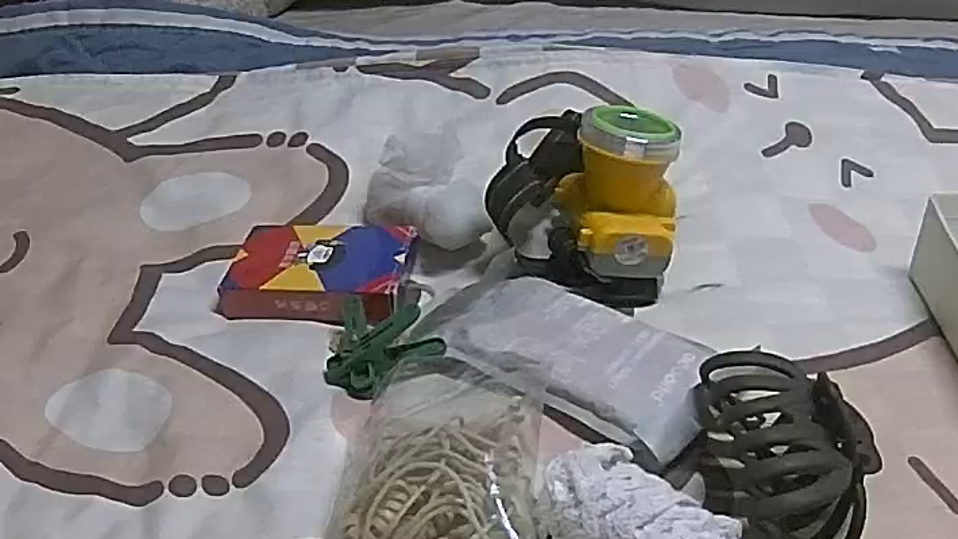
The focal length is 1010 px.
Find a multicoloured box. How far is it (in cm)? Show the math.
Pixel: (294, 269)
Edge pixels: (226, 274), (408, 274)
Span in pixels = 408 - 226 = 182 px
Actual span ≈ 9.4 cm
Distance = focal length · actual span / span in pixels = 1010 · 9.4 / 182 = 52.2 cm
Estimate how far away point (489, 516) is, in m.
0.35
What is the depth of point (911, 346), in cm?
47.5
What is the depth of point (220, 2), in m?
0.68
